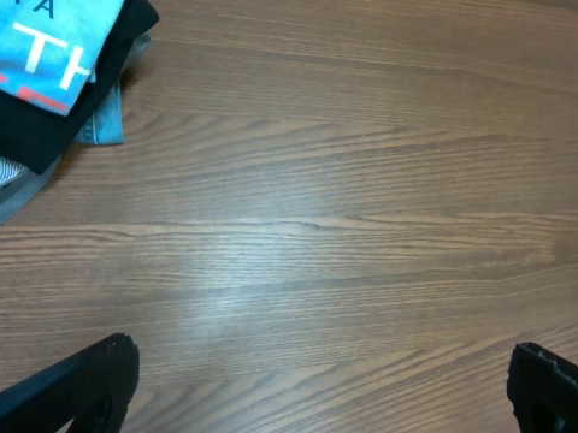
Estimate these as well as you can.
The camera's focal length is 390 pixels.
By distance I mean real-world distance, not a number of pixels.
Distance from the spot at pixel x=94, y=159 to the spot at pixel x=544, y=338?
approximately 59.3 centimeters

Distance from the spot at pixel x=483, y=76 to the spot at pixel x=207, y=146?
approximately 42.9 centimeters

Distance from the spot at pixel x=289, y=230 to the spot at pixel x=86, y=67?
approximately 24.2 centimeters

Which of the two, the spot at pixel x=289, y=230 or the spot at pixel x=86, y=67, is further from the camera?
the spot at pixel x=289, y=230

Which one is less deep in the scene, the spot at pixel x=129, y=207 or the spot at pixel x=483, y=76?
the spot at pixel x=129, y=207

Depth of the spot at pixel x=207, y=146 from the viewer?
approximately 44.2 centimeters

How much farther than the spot at pixel x=94, y=159 is the spot at pixel x=544, y=338 from the camera?
approximately 8.8 centimeters

